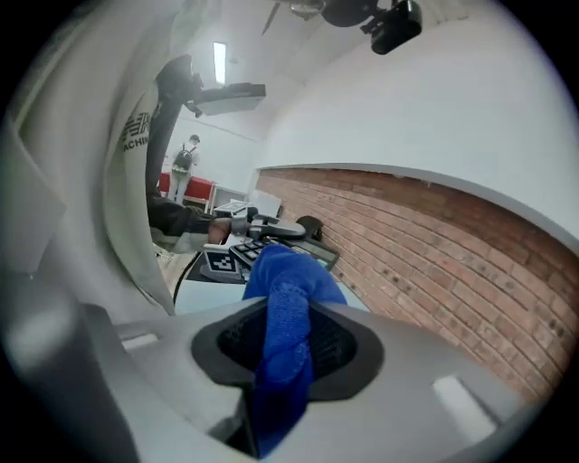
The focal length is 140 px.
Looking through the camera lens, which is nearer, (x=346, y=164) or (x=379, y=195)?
(x=379, y=195)

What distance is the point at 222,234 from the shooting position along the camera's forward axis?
0.220 m

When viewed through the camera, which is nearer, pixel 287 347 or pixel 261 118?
pixel 287 347

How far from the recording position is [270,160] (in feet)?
7.411

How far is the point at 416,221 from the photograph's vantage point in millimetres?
486

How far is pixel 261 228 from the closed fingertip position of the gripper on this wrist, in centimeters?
15.9

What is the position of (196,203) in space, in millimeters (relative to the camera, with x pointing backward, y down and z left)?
(-2656, -615, 2062)

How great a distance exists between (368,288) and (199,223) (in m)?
0.765

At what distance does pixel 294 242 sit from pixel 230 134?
153.41 inches

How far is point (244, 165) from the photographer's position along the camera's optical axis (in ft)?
10.616

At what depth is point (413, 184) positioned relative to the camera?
507mm

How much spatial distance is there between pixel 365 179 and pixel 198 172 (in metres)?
3.633

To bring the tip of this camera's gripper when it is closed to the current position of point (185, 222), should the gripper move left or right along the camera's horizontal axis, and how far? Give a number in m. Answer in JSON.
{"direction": "left", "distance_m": 0.171}

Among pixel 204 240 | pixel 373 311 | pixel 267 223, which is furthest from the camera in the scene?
pixel 373 311

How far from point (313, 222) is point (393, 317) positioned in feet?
2.287

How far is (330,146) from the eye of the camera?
35.33 inches

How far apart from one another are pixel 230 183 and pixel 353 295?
3533mm

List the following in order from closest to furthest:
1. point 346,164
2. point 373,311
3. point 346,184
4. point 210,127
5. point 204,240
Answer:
point 204,240 → point 373,311 → point 346,164 → point 346,184 → point 210,127

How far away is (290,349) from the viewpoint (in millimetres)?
74

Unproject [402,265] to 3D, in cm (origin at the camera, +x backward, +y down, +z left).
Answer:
(-51.0, 15.7, -50.6)

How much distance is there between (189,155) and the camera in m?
2.039

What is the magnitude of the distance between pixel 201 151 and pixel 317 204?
11.153 ft

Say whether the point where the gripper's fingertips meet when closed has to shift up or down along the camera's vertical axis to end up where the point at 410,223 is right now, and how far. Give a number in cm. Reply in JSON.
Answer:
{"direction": "up", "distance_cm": 8.5}

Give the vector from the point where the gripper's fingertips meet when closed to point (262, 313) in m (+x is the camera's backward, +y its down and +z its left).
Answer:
(0.020, 0.005, 0.012)

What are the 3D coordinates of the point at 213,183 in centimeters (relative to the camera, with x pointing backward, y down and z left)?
(-275.8, -107.3, 171.2)

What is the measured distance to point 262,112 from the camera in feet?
9.561

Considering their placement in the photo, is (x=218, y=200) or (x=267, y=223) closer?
(x=267, y=223)
